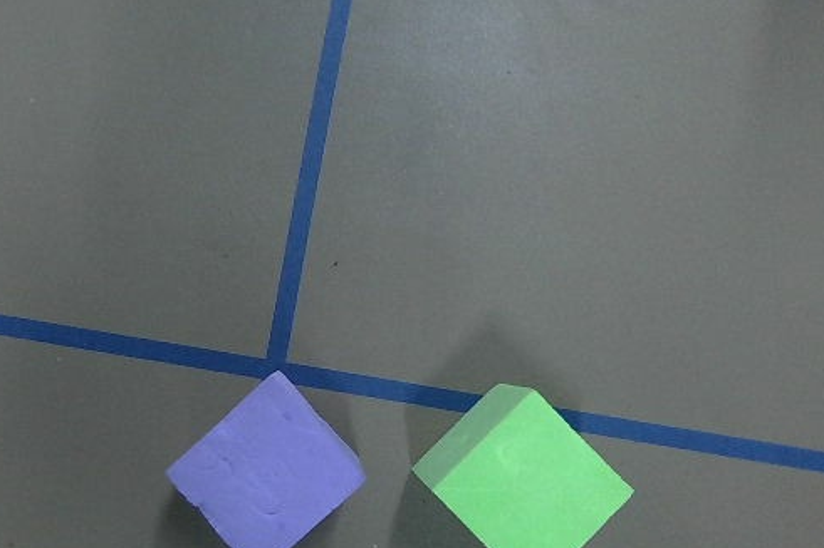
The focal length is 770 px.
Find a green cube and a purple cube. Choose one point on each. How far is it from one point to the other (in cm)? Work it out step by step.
Green cube: at (529, 486), depth ~ 31.8 cm
Purple cube: at (271, 470), depth ~ 31.9 cm
Offset in the image plane ~ 10.6 cm
Depth offset = 31.9 - 31.8 = 0.1 cm
Distance = sqrt(offset in the image plane**2 + depth offset**2) = sqrt(10.6**2 + 0.1**2) = 10.6 cm
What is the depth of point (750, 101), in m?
0.388
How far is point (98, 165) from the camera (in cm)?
38.2
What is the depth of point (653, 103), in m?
0.387
